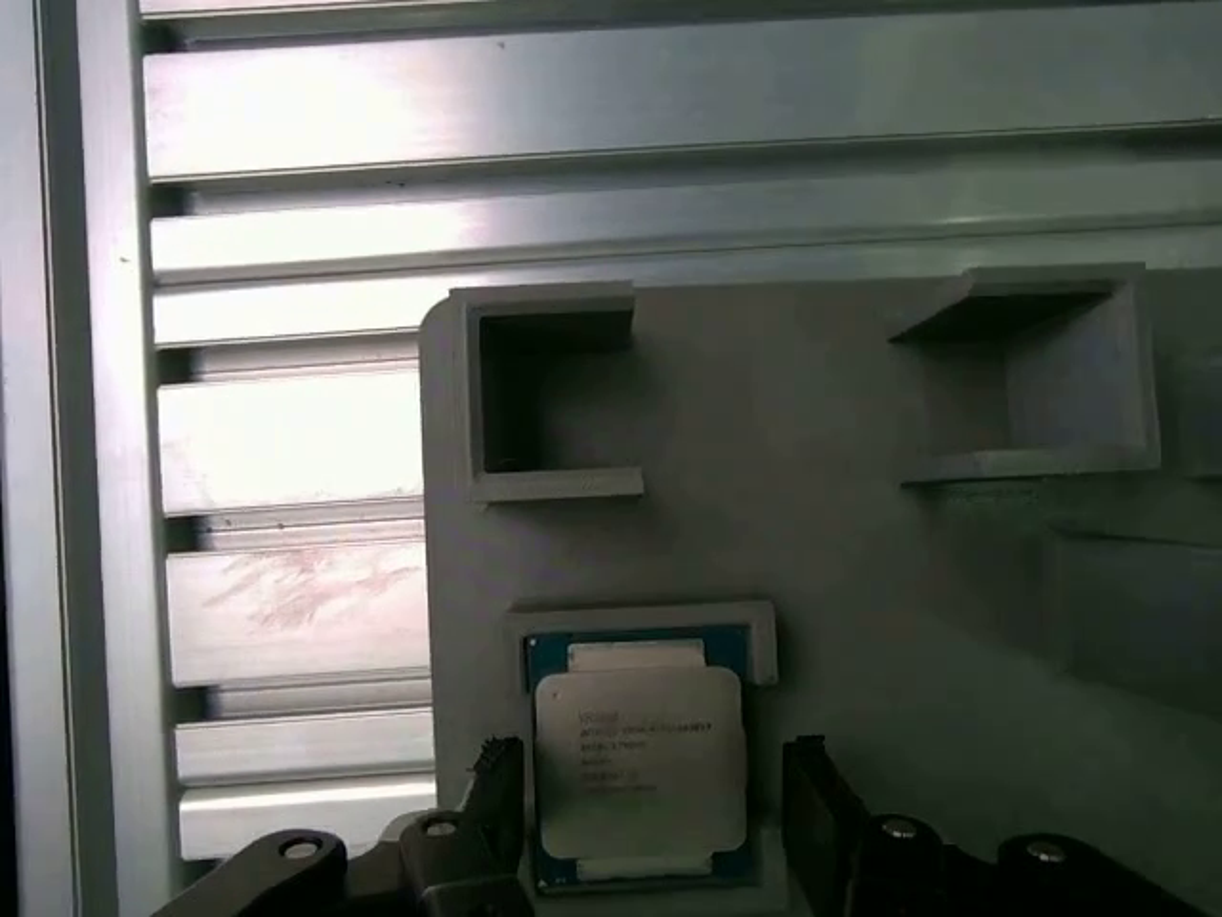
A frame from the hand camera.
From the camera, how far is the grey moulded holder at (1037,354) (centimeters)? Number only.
16.0
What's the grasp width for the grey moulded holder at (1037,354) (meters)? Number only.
0.046
